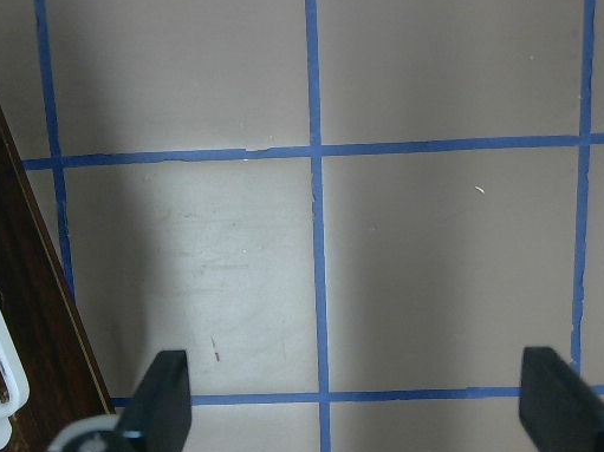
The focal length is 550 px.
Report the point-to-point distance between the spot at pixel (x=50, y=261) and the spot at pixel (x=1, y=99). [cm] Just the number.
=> 15.1
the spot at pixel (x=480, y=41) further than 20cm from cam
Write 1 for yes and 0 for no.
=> 1
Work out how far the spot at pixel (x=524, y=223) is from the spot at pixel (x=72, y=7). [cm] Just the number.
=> 44.2
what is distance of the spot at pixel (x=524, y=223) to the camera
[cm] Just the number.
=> 49.6
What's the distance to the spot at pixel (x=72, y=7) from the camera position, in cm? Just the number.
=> 48.4
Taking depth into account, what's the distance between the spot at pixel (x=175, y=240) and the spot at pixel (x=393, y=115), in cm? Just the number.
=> 22.8
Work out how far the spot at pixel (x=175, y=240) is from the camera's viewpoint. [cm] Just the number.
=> 51.6
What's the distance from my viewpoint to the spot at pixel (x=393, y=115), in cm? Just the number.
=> 48.6
